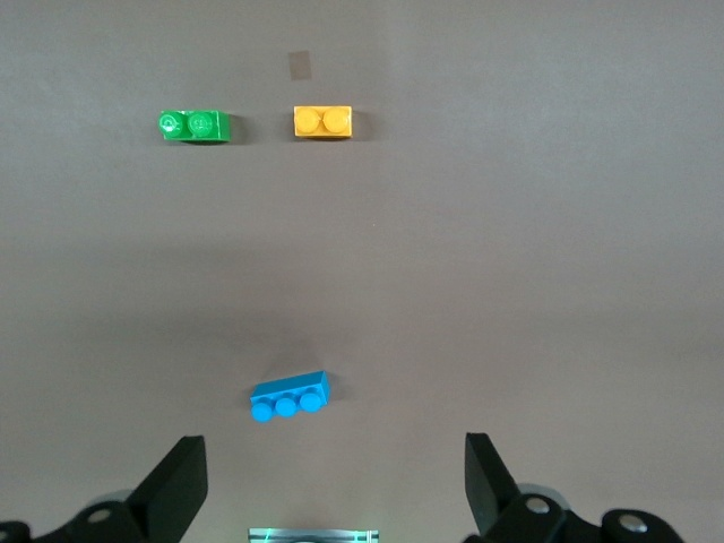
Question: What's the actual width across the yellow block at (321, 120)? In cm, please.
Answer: Just about 3.2 centimetres.

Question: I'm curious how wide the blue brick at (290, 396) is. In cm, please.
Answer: My estimate is 5.0 centimetres.

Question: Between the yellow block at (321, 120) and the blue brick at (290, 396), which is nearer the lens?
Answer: Should be the yellow block.

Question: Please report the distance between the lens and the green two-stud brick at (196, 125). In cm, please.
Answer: Depth: 47.1 centimetres.

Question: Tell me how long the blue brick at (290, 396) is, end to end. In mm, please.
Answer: I'd guess 101 millimetres.

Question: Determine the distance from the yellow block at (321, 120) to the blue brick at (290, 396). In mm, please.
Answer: 341 millimetres or so.

